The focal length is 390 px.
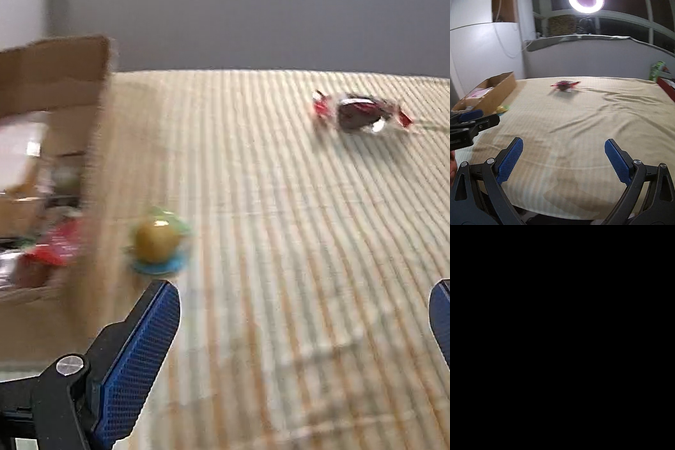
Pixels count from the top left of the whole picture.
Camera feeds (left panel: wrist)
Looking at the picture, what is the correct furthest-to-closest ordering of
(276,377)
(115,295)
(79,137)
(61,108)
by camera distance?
1. (61,108)
2. (79,137)
3. (115,295)
4. (276,377)

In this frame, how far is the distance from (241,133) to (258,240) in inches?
4.38

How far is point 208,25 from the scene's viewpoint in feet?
2.378

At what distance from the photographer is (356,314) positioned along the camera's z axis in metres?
0.186

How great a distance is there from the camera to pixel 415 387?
0.155 meters

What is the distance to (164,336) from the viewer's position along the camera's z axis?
0.108 meters

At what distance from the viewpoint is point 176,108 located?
12.85 inches

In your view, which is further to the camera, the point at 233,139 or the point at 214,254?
the point at 233,139

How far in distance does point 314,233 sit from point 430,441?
133mm

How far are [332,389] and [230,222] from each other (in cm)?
11.4

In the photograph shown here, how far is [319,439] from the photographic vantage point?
142 mm

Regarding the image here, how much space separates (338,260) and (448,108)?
0.856ft

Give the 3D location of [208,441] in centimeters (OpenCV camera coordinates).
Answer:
(-1.1, 8.7, 14.3)

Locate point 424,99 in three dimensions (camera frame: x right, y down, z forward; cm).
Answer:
(20.8, -13.1, 36.1)

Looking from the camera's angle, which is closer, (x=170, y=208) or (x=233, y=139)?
(x=170, y=208)

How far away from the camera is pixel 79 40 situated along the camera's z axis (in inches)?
11.38

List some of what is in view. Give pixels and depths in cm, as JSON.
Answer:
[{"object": "blue-green wrapper", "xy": [157, 244], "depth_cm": 20.1}, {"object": "red-wrapped candy", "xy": [358, 113], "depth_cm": 29.4}, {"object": "table", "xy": [312, 330], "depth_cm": 18.0}]

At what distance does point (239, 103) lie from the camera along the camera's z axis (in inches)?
13.13
